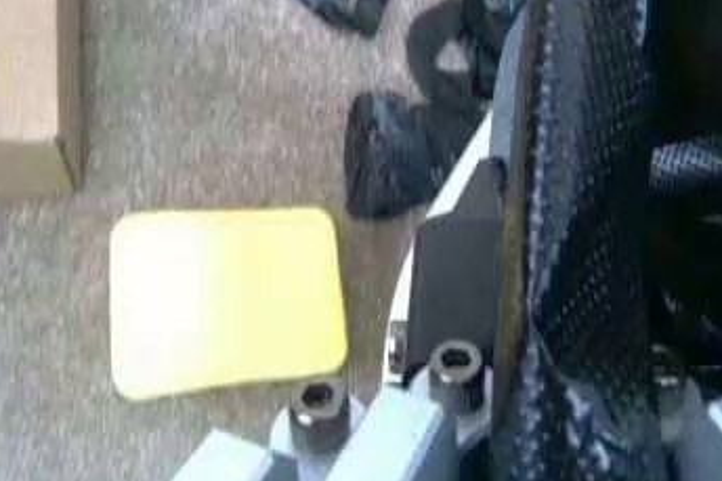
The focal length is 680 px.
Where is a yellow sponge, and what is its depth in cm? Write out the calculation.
Pixel: (223, 297)
Edges: (109, 306), (340, 297)
Apparent size = sqrt((340 - 109)^2 + (306 - 297)^2) = 231 px
Actual size ≈ 11.1 cm
Distance from the camera = focal length * actual size / apparent size = 680 * 11.1 / 231 = 32.7 cm
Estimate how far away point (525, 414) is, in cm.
8.6
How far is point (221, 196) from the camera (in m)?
0.379
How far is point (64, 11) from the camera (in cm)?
33.4
